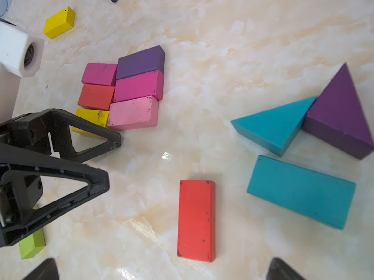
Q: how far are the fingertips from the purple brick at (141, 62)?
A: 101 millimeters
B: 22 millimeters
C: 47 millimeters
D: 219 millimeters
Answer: D
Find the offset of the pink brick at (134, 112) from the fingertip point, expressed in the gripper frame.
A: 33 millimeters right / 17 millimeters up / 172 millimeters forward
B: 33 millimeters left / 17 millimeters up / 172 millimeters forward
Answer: B
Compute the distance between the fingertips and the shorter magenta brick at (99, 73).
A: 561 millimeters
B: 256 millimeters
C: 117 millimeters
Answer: B
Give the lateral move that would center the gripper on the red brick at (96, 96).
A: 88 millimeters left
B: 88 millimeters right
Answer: A
